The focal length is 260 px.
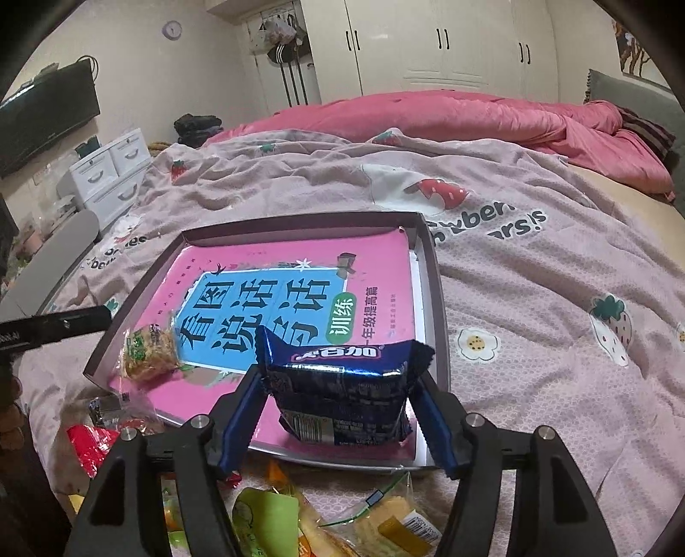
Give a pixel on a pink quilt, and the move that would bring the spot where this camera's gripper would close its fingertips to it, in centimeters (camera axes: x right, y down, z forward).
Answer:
(471, 115), offset (33.3, -50.1, 35.0)

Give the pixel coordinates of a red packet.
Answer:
(91, 445)

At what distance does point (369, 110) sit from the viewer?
0.532 m

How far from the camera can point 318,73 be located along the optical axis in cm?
175.3

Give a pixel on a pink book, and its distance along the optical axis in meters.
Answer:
(385,265), 0.233 meters

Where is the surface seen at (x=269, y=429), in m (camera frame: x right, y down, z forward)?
(-0.044, 0.081, 0.147)

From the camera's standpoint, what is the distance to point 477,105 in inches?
19.45

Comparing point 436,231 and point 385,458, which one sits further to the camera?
point 436,231

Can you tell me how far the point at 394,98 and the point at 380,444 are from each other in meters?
0.854

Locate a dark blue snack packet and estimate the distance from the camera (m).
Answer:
(342, 385), 0.087 m

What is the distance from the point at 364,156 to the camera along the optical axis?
431 mm

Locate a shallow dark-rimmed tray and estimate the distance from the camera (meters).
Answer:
(300, 223), 0.275 meters

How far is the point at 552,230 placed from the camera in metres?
0.203

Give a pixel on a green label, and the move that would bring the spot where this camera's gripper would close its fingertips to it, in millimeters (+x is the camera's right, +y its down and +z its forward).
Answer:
[148,351], offset (-156, 5, 40)

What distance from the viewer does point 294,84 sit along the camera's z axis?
2276mm

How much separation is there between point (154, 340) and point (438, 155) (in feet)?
1.593

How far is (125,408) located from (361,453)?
137 mm

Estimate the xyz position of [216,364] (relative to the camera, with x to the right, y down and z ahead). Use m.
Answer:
(-0.096, 0.050, 0.186)

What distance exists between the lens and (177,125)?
1.470 meters

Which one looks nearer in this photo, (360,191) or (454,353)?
(454,353)

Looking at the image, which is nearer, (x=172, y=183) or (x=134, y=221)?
(x=134, y=221)

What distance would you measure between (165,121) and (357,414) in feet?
7.816

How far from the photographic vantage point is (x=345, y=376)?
3.34 inches
